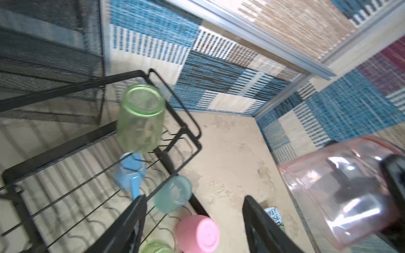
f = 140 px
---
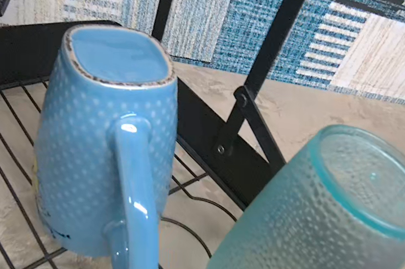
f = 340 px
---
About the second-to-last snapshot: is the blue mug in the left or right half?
left

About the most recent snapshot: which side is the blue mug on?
left

